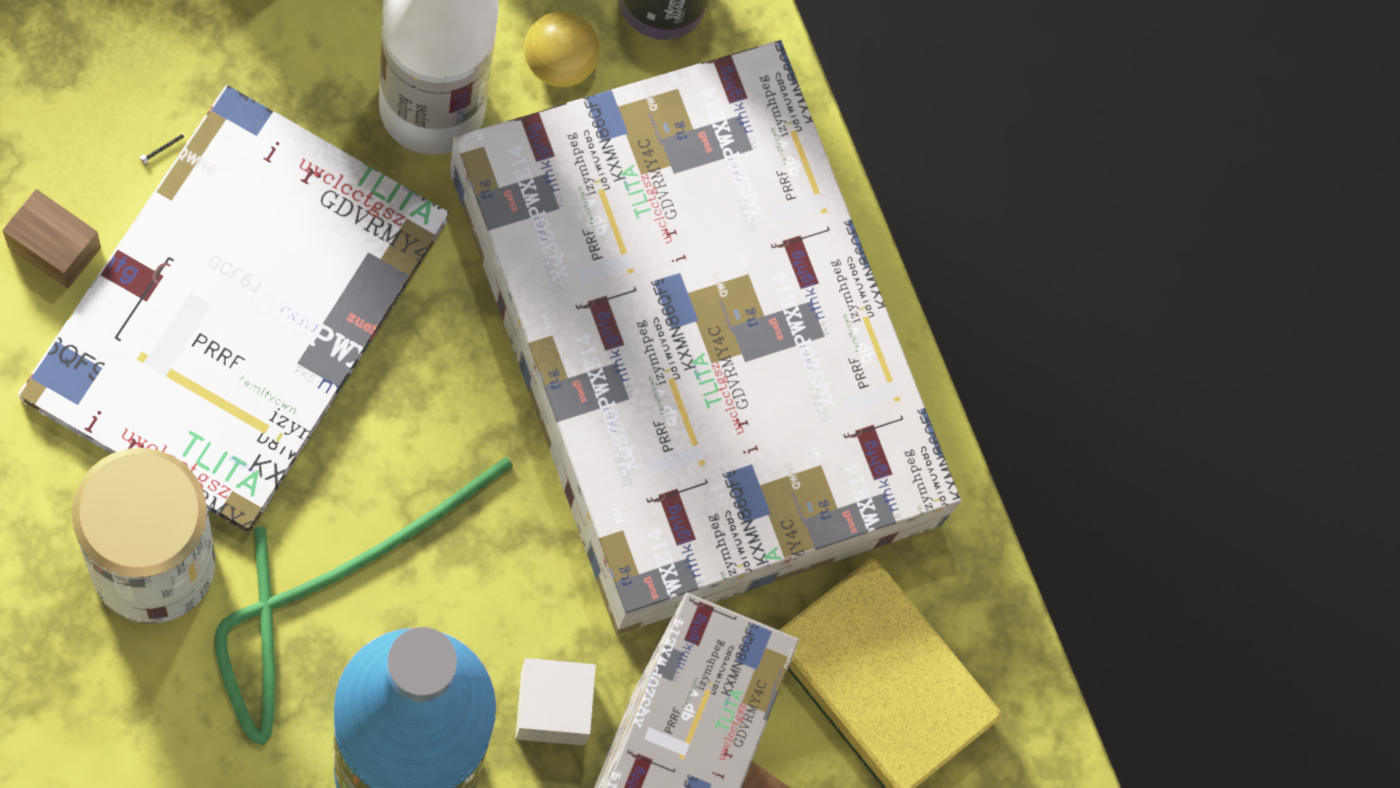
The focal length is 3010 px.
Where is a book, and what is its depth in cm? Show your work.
Position in the image: (236, 304)
Opposite edges: (124, 236), (347, 378)
Apparent size = √((347 − 124)² + (378 − 236)²) = 264 px
Real size ≈ 14.5 cm
Depth = focal length × real size / apparent size = 3010 × 14.5 / 264 = 165.3 cm
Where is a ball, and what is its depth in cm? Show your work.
Position in the image: (562, 49)
Opposite edges: (535, 75), (588, 22)
Apparent size = √((588 − 535)² + (75 − 22)²) = 75 px
Real size ≈ 4.2 cm
Depth = focal length × real size / apparent size = 3010 × 4.2 / 75 = 168.6 cm
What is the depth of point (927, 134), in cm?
250.3
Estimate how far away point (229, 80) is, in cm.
168.6
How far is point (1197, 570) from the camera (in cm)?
242.6
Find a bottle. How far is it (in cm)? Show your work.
Position in the image: (412, 713)
Opposite edges: (334, 707), (495, 707)
Apparent size = 495 − 334 = 161 px
Real size ≈ 7.5 cm
Depth = focal length × real size / apparent size = 3010 × 7.5 / 161 = 140.2 cm
